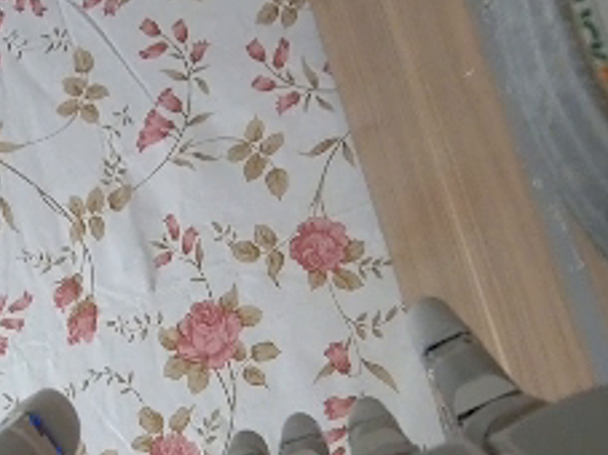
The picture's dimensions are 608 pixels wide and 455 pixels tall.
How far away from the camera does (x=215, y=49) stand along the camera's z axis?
543mm

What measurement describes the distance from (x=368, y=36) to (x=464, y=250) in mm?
150

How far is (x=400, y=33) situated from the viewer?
0.369 m

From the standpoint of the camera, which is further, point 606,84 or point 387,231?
point 387,231

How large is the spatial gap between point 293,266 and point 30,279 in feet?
0.739

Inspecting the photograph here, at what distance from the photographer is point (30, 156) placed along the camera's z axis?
0.511 meters

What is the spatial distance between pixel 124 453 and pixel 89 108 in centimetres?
28.1

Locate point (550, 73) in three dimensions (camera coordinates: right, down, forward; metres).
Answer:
(0.048, -0.027, 0.146)

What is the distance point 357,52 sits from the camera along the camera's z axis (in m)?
0.453

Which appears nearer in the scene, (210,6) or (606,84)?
(606,84)

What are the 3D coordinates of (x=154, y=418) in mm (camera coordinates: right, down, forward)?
(-120, 141, 453)

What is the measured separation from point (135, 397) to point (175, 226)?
137 millimetres

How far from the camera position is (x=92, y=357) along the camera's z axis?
1.524 ft

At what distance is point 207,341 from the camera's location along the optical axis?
47.2 cm

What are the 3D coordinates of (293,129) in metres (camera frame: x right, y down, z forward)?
(-0.014, -0.071, 0.525)

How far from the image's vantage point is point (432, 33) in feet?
1.079

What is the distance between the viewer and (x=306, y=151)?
520 mm

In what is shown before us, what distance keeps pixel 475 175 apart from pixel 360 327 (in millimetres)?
190

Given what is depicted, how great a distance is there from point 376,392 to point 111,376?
0.212m

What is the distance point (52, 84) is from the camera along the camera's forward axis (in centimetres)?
53.1
